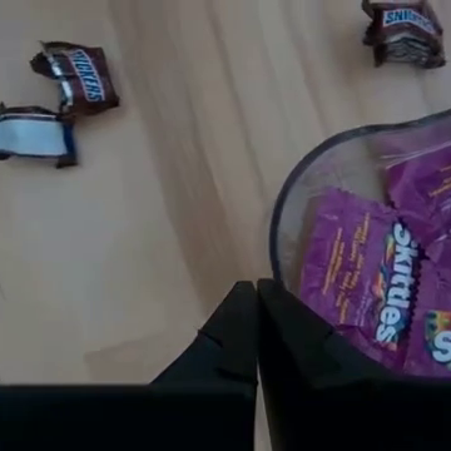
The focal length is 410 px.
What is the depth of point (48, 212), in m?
0.212
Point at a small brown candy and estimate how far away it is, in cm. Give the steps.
Location: (70, 63)
Edge pixels: (62, 42), (86, 116)
Apparent size = sqrt((86 - 62)^2 + (116 - 42)^2) = 78 px
Real size: about 3.6 cm
Distance from the camera = focal length * real size / apparent size = 410 * 3.6 / 78 = 18.9 cm
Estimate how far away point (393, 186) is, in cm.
20.5
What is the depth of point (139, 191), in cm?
21.1
